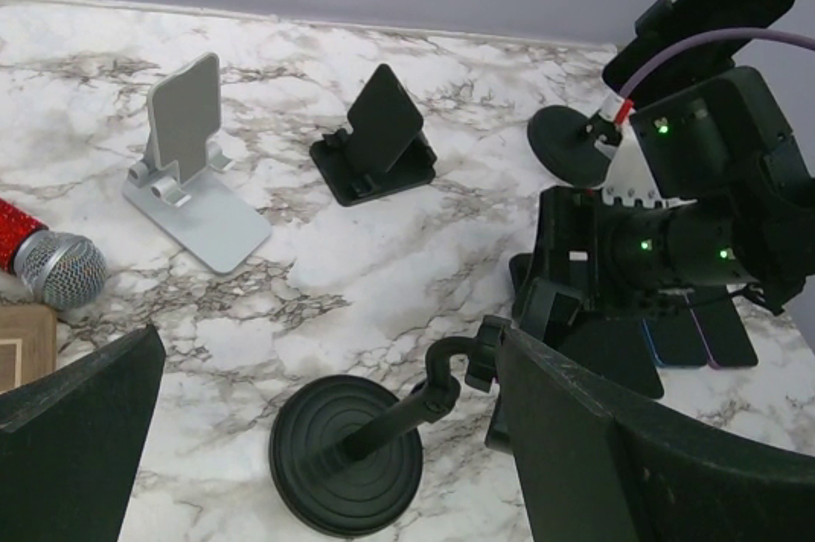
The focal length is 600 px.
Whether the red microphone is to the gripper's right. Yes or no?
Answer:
no
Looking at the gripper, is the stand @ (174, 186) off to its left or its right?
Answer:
left
